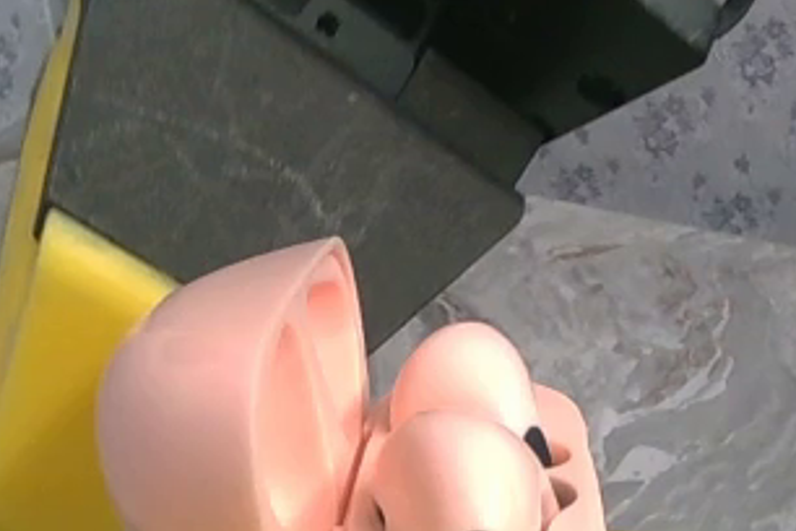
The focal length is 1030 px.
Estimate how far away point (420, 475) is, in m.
0.07
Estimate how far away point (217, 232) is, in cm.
11.0
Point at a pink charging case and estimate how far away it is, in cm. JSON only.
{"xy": [243, 438], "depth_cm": 6.3}
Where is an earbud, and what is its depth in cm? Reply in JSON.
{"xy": [456, 482], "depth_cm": 6.8}
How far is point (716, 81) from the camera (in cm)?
69.7
